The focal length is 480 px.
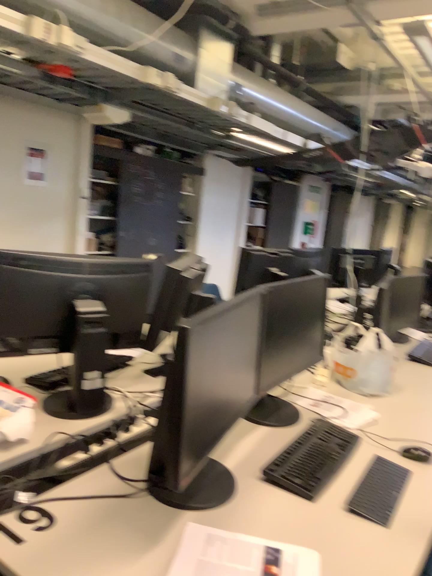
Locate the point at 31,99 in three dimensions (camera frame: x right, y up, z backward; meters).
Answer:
(-1.65, 1.67, -4.26)

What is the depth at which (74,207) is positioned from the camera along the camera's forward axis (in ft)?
16.2

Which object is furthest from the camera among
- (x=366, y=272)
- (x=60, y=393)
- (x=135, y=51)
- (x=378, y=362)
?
(x=366, y=272)

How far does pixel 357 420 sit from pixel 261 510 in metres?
0.75

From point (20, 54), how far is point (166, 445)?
7.22ft

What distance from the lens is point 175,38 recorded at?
320 cm

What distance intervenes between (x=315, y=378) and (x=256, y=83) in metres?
2.81

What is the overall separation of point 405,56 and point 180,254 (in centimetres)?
287

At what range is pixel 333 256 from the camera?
3.97 meters

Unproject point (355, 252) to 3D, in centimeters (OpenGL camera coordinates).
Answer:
(123, 30, -425)

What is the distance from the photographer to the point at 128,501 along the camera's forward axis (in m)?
1.18

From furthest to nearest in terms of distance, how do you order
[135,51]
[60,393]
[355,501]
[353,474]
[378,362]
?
[135,51] → [378,362] → [60,393] → [353,474] → [355,501]

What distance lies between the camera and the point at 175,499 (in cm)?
119

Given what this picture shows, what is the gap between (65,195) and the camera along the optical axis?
4840 mm

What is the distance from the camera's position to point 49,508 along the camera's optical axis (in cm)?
113

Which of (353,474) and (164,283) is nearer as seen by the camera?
(353,474)

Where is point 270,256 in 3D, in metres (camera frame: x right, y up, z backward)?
(0.33, 0.19, -3.01)

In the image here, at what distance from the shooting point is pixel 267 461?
1438 millimetres

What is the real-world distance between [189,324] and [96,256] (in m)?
0.83

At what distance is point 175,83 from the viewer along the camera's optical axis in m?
3.05

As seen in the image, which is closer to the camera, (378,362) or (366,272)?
(378,362)

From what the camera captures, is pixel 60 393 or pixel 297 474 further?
pixel 60 393

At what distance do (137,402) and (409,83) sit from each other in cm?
352
